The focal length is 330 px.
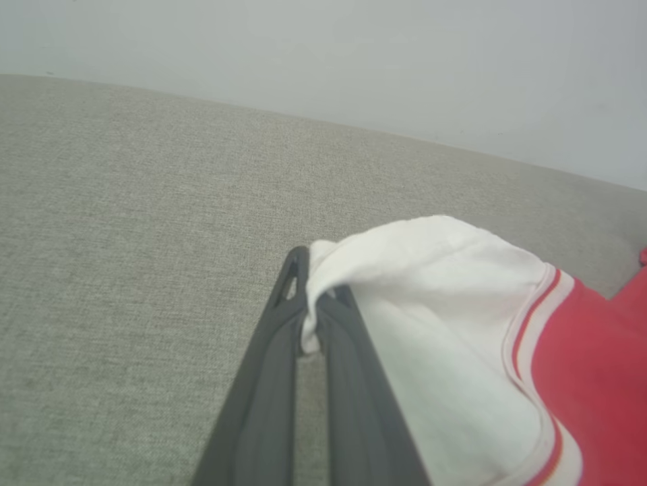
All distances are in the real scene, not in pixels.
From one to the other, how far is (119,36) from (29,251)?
1.454ft

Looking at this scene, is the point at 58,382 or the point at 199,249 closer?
the point at 58,382

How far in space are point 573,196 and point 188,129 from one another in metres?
0.425

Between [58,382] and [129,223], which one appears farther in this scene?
[129,223]

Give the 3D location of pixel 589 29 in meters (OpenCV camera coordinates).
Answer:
(0.407, -0.326, 0.472)

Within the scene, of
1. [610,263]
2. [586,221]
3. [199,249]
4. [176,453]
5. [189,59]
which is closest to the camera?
[176,453]

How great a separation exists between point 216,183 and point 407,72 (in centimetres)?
40.5

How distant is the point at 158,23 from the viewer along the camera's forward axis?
1.470 ft

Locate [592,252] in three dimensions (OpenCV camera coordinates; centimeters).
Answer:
(23.7, 0.8, 28.4)

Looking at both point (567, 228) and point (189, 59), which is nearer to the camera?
point (567, 228)

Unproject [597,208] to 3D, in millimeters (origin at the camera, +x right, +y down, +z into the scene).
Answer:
(308, -39, 361)

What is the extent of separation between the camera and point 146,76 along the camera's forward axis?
1.618 ft

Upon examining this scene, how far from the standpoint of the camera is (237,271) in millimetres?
188

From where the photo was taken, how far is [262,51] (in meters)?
0.477

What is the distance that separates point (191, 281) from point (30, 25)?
21.85 inches

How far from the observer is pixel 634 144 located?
23.68 inches

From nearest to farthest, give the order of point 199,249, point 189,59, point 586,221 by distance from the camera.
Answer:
point 199,249, point 586,221, point 189,59

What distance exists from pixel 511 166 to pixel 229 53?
1.389 ft

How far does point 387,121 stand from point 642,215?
369 millimetres

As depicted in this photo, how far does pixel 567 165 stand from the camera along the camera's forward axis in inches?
24.82

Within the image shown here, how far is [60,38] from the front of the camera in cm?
45.5

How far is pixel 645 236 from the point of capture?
330 mm

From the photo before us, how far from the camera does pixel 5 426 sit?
0.387 feet
